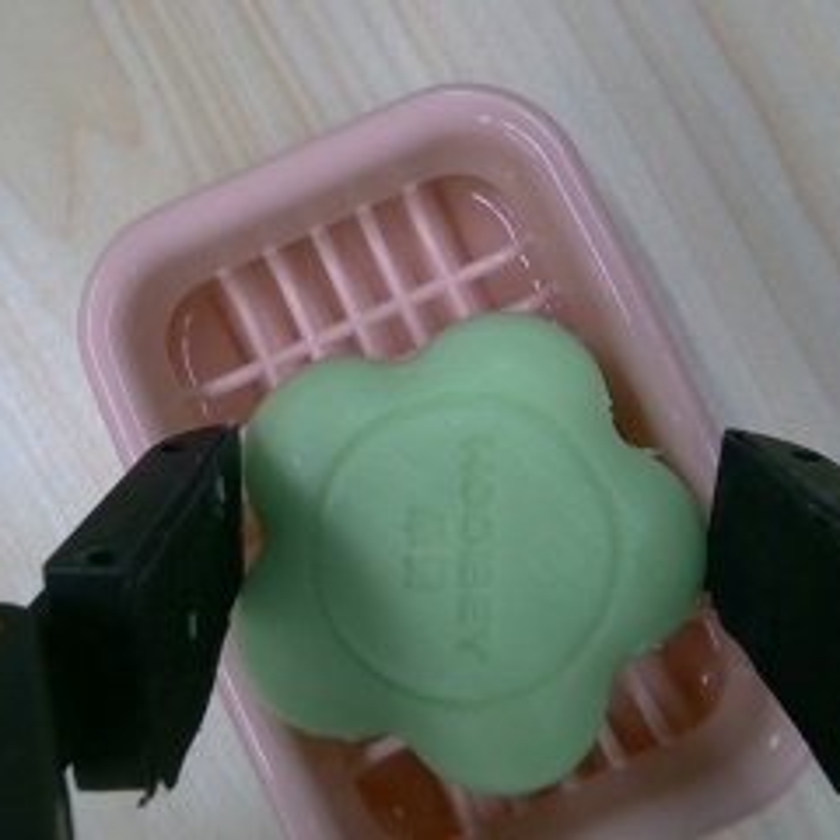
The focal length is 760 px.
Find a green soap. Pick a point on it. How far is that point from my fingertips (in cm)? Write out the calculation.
Where the fingertips would meet: at (461, 463), depth ~ 11.2 cm
Green soap: at (481, 558), depth ~ 9.6 cm
Ahead = object depth - fingertip depth = 9.6 - 11.2 = -1.6 cm
Right of the fingertips ~ 0.1 cm
Down from the fingertips ~ 1.1 cm
Straight-line distance = sqrt(ahead**2 + right**2 + down**2) = sqrt((-1.6)**2 + 0.1**2 + 1.1**2) = 1.9 cm
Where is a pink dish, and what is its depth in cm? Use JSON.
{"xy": [425, 218], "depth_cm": 13.3}
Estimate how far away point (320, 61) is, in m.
0.16
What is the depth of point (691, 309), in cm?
15.1
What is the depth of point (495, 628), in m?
0.10
